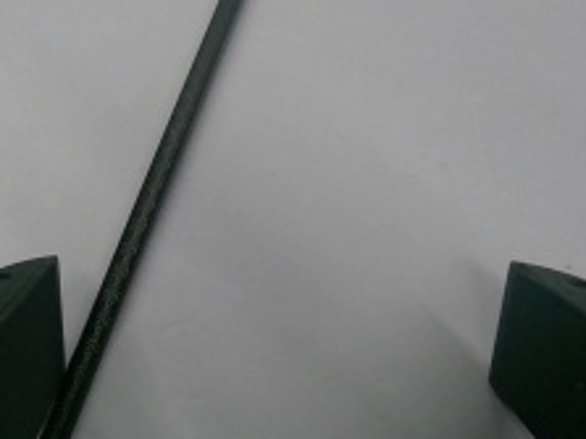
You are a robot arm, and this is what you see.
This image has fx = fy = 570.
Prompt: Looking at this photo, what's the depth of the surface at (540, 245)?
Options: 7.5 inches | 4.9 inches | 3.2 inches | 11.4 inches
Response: 4.9 inches

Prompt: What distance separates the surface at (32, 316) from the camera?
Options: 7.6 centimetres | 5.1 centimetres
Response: 7.6 centimetres

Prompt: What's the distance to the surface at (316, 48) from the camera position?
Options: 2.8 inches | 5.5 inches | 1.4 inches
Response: 5.5 inches

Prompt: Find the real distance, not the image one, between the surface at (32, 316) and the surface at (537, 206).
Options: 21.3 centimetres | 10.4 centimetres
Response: 10.4 centimetres

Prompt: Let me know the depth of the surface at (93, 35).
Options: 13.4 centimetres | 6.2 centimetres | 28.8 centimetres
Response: 13.4 centimetres

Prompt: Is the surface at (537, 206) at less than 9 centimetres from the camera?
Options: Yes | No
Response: No

